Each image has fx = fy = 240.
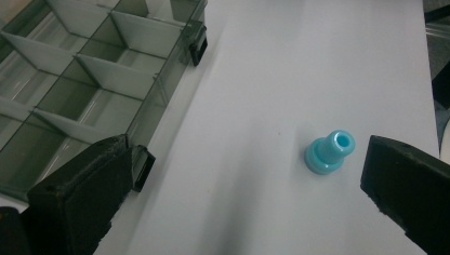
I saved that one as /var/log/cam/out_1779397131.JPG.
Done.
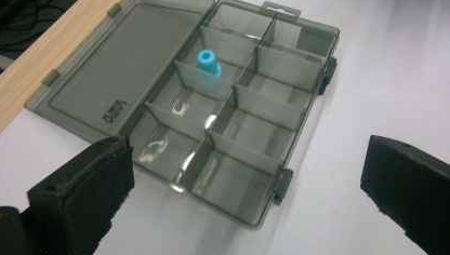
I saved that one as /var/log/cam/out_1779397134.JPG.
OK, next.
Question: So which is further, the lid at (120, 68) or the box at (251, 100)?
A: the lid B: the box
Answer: A

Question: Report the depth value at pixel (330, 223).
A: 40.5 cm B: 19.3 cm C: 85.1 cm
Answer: B

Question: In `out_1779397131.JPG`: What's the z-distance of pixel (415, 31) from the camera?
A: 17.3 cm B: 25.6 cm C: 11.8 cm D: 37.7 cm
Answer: B

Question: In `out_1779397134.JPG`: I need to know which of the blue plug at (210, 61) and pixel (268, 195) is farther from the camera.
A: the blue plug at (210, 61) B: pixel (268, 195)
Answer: A

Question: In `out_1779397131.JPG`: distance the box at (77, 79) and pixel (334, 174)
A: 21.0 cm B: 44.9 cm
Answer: A

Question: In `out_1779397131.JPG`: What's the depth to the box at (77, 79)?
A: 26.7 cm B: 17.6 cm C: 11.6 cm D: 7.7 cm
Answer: B

